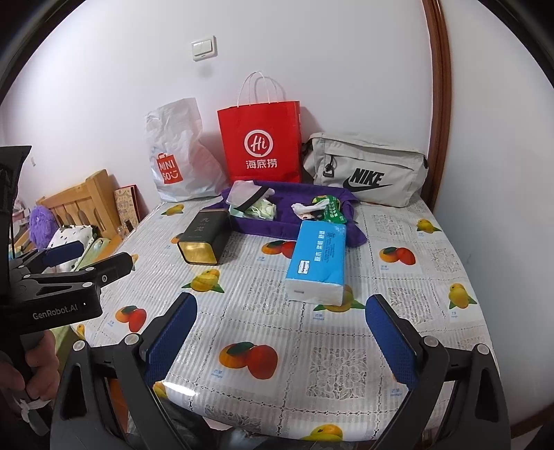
Which one would be too big for the other's tight-fitting case, the white Nike bag at (x=381, y=174) or the blue tissue pack?
(A) the white Nike bag
(B) the blue tissue pack
A
If both were moved onto an empty tray, which would take up more of its surface, the white Nike bag at (x=381, y=174) or the blue tissue pack?
(A) the white Nike bag
(B) the blue tissue pack
A
For someone standing in front of the camera and facing it, is the white Nike bag at (x=381, y=174) to their right or left?
(A) right
(B) left
B
